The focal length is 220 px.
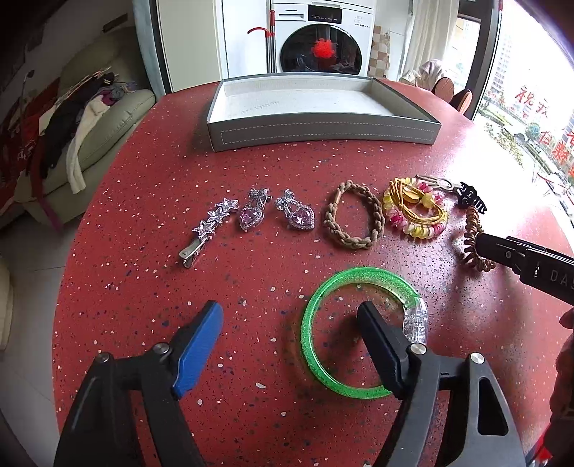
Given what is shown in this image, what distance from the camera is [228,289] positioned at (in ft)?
0.43

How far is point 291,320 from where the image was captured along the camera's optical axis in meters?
0.12

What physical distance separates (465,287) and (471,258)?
2.6cm

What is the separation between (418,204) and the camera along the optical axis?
0.17 meters

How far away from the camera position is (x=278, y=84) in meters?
0.32

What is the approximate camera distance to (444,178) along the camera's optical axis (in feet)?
0.65

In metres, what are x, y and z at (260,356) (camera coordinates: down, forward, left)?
(0.060, 0.108, 0.015)

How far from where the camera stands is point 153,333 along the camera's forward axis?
0.11m

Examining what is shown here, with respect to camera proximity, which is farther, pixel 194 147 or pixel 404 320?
pixel 194 147

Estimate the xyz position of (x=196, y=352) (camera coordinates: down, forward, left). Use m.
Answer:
(0.044, 0.077, 0.038)

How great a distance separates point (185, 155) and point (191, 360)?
0.722 feet

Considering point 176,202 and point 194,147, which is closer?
point 176,202

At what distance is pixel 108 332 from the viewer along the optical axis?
0.11 m

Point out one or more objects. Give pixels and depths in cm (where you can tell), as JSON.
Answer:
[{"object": "grey tray", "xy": [322, 129], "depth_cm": 20.9}, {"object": "braided tie", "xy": [353, 220]}, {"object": "star hair clip", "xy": [212, 223], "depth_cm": 14.8}, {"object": "green bangle", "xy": [322, 356]}, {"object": "washing machine", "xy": [322, 39]}]

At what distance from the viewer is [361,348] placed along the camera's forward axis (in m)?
0.11

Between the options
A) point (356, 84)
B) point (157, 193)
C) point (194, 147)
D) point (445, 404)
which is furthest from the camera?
point (356, 84)

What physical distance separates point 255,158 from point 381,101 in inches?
11.43
